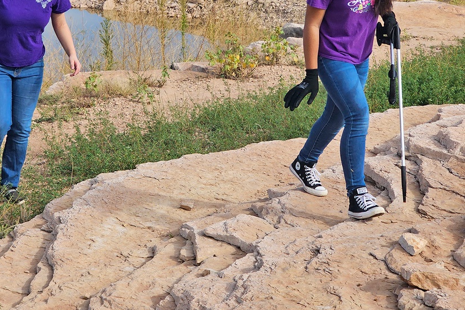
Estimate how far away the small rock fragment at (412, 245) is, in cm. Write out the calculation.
Edges: (402, 234), (422, 251)
True span ≈ 12.5 cm
Span in the image = √((422 − 402)² + (251 − 234)²) = 26 px
Focal length ≈ 680 px
Depth = focal length × true span ÷ span in the image = 680 × 12.5 ÷ 26 = 326.9 cm
